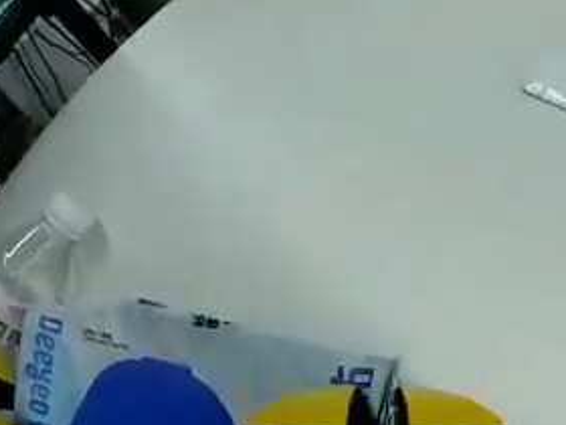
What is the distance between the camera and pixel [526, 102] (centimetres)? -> 15.8
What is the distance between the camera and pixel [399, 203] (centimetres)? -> 16.5
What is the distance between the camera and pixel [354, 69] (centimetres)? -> 22.5
